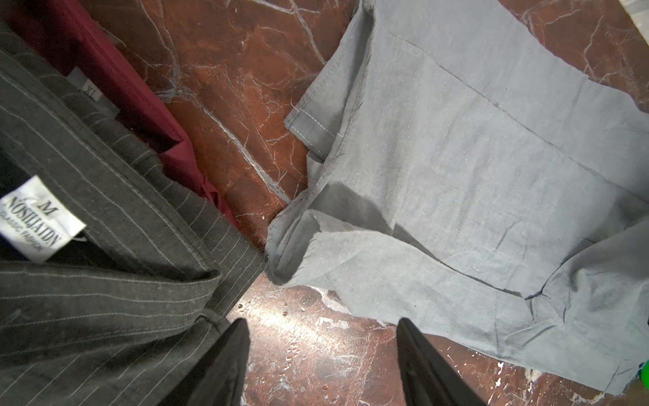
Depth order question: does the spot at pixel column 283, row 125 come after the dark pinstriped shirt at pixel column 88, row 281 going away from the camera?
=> Yes.
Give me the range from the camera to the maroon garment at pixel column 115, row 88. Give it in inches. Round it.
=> 5
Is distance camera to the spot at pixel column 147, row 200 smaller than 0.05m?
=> No.
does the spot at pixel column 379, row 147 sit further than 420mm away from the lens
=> No.
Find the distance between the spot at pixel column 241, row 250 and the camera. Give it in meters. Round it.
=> 0.18
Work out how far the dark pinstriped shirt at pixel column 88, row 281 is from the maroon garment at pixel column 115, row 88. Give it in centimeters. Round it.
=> 10
